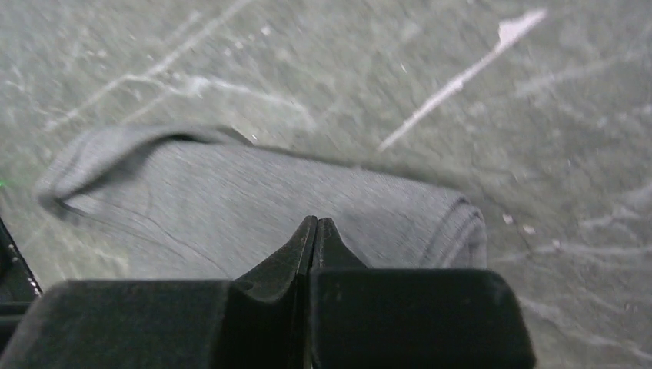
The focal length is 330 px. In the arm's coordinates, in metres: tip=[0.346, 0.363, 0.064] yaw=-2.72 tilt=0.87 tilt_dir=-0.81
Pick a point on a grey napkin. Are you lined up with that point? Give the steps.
Grey napkin: at (202, 199)
Spot straight below the gripper: (339, 215)
Error right in the picture ≈ -0.094 m
Error up in the picture ≈ 0.004 m
Picture right, in the arm's axes = (cos(yaw), sin(yaw)) = (cos(-2.72), sin(-2.72)) = (-0.912, -0.409)
Picture up, in the arm's axes = (-sin(yaw), cos(yaw)) = (0.409, -0.912)
Move = error right × picture right + error up × picture up = -0.094 × (-0.912, -0.409) + 0.004 × (0.409, -0.912) = (0.087, 0.035) m
Goal = tip + move = (0.346, 0.363) + (0.087, 0.035) = (0.433, 0.398) m
Distance to move = √(0.087² + 0.035²) = 0.094 m
Lined up (within 0.02 m)? 0.094 ≥ 0.02, so no
